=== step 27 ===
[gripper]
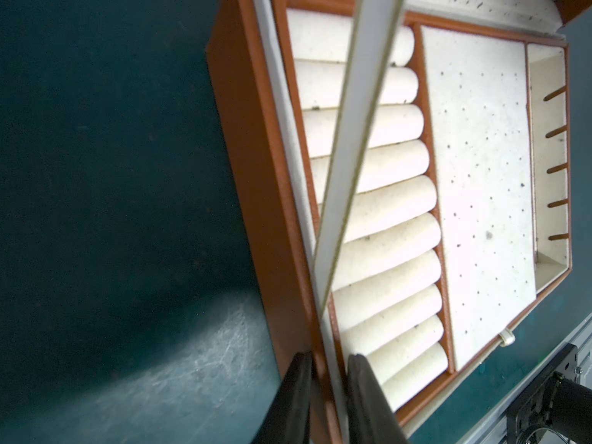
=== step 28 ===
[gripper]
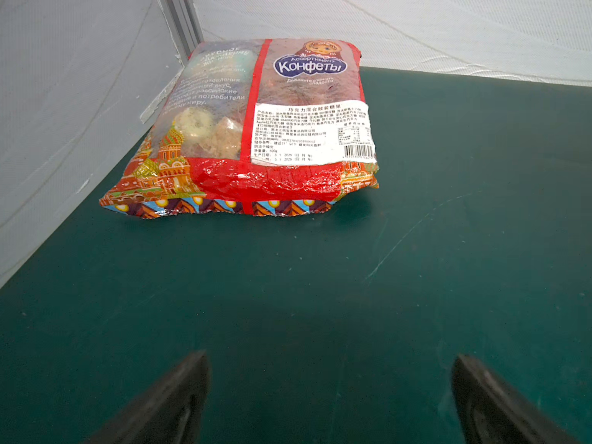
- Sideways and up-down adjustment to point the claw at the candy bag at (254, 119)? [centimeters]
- Correction is 6.5 cm to the left and 6.4 cm up.
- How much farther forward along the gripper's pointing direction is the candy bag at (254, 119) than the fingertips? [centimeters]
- Looks like 16.7 cm.
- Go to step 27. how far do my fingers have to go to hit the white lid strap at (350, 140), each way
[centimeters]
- The white lid strap at (350, 140) is 0.4 cm to the right, 7.7 cm up and 0.0 cm forward.
